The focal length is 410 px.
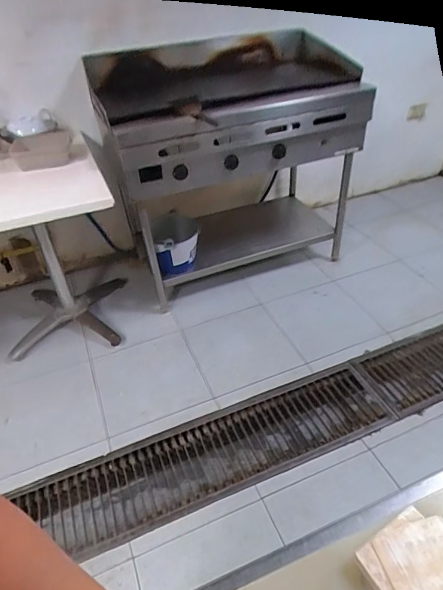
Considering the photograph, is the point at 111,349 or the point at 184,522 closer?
the point at 184,522

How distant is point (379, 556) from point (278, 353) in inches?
55.65

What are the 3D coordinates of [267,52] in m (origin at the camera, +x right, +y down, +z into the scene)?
(0.197, -1.043, 1.753)

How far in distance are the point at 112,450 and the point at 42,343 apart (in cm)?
71.2

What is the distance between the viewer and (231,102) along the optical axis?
4.759ft

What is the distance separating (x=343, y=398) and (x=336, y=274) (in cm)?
71.6

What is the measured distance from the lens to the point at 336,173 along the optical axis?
2.685 meters

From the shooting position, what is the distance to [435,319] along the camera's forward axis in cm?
184.1

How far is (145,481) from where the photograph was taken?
153.4 cm

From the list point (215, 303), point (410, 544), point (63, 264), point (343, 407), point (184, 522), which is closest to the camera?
point (410, 544)

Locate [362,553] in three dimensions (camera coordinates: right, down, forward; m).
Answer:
(0.123, 0.226, 0.357)

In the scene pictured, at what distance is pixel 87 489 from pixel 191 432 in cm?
41.8

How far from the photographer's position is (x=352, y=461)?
1359mm

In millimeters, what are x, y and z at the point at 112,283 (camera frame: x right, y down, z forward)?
(-596, -64, 2237)

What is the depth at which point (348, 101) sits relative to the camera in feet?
5.245

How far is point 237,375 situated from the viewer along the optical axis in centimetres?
169.0

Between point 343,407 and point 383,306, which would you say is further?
point 383,306

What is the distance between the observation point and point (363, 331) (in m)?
1.842

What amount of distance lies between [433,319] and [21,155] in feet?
6.041

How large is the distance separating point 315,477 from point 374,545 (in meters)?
1.049

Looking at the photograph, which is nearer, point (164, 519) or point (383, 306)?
point (164, 519)

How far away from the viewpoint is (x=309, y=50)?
6.412 feet

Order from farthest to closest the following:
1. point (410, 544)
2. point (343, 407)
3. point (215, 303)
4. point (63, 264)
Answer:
1. point (63, 264)
2. point (215, 303)
3. point (343, 407)
4. point (410, 544)
